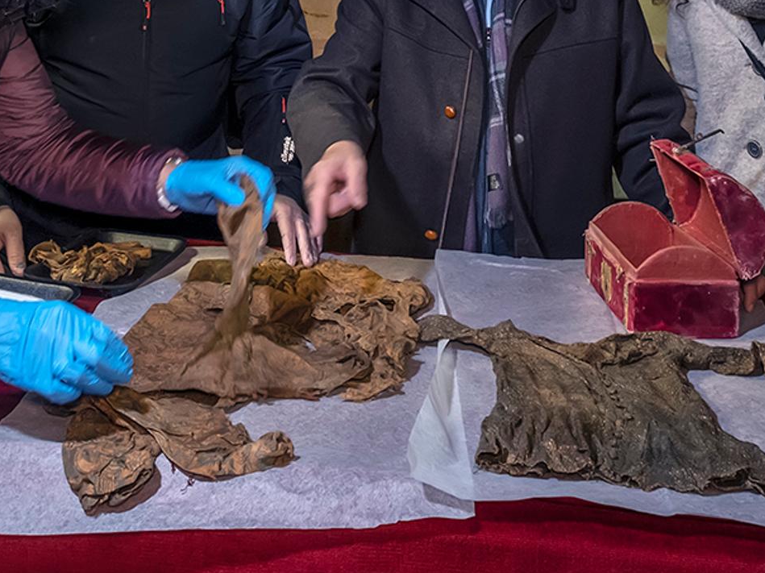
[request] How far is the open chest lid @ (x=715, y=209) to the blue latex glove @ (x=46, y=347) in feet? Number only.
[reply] 2.7
